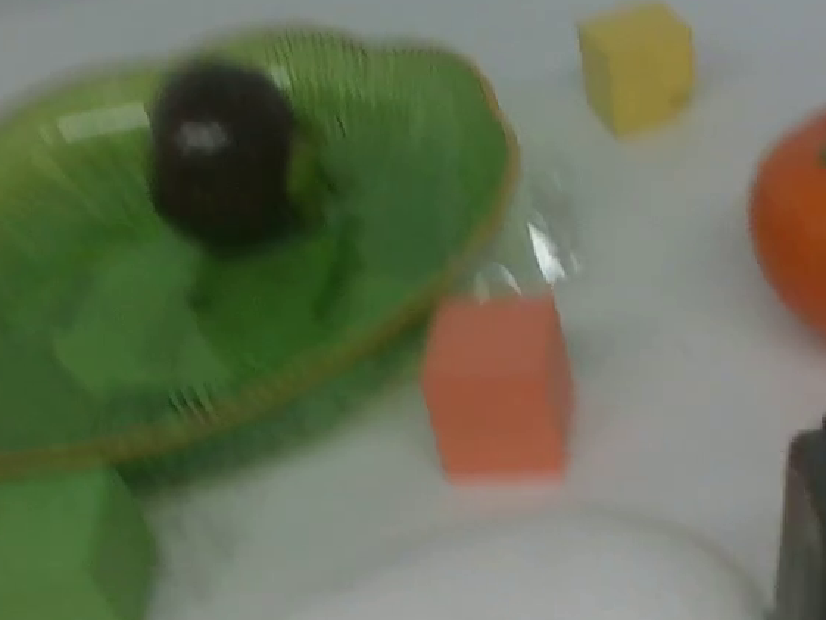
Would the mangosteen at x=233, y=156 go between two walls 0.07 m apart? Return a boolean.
True

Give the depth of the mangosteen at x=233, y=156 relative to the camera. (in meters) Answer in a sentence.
Judging by eye, the mangosteen at x=233, y=156 is 0.469 m from the camera.

